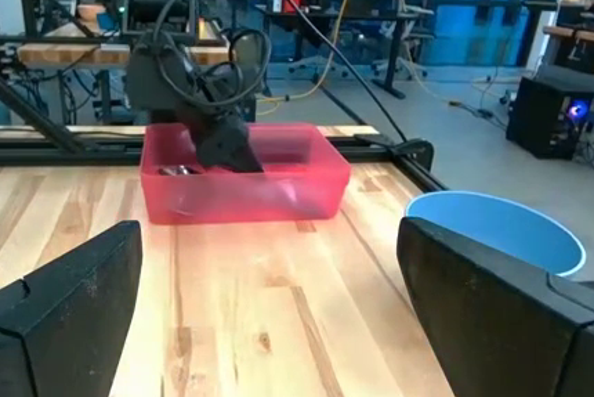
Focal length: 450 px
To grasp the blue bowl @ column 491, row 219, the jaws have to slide right.
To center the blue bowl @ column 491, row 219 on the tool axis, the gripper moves 0.253 metres right and 0.161 metres down.
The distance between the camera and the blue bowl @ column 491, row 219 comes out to 0.468 metres.
